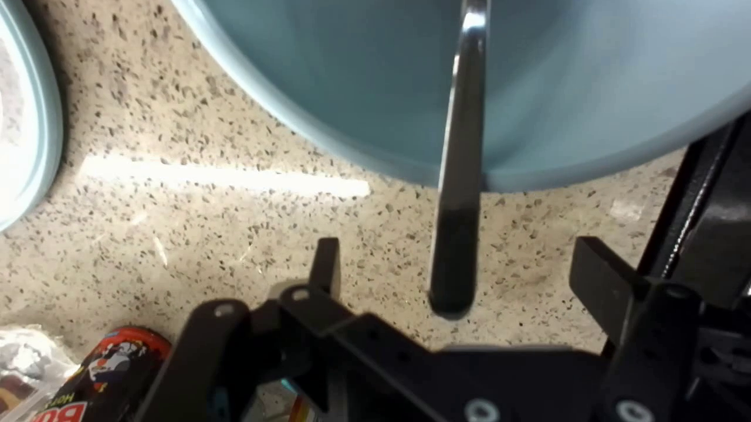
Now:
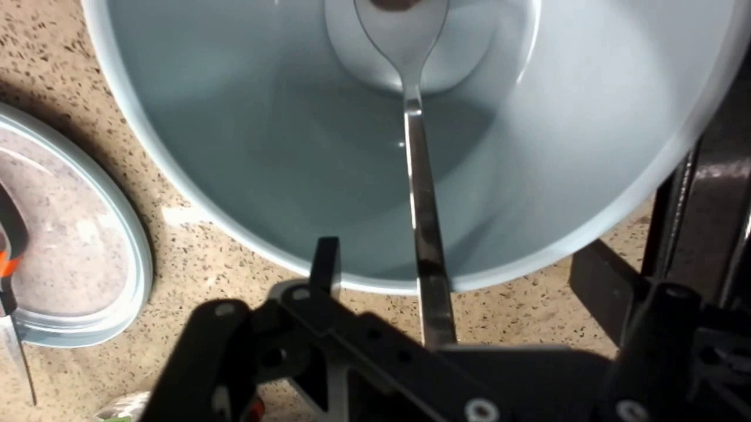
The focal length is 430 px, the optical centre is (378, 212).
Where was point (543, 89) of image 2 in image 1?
out of view
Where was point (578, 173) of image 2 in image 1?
[675, 31]
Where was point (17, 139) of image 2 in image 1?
out of view
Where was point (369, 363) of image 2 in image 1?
on the gripper
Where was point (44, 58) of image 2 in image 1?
out of view
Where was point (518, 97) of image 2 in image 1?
out of view
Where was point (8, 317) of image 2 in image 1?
out of view
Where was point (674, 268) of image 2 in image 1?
[699, 227]
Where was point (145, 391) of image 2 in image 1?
[23, 326]
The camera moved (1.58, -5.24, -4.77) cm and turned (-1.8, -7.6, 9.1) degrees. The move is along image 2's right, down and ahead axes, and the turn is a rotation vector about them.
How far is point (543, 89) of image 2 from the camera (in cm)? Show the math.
Match in image 1: out of view, so can't triangulate
Depth ~ 17.5 cm
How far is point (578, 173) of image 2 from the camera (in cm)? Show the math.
Match in image 1: (675, 31)
Lens distortion: small
Corrected for the turn = (675, 31) rotated by (1.8, 7.6, -9.1) degrees = (735, -61)
Disparity in y = -61 - 173 = -234 px
Pixels from centre = -61 - 212 = -273 px
Depth = (focal length * move down - pixels from centre * move ahead) / disparity = (430 * (-5.24) - (-273) * (-4.77)) / (-234) = (-2253.2 - 1302.21) / (-234) = -3555.41 / (-234) = 15.2 cm
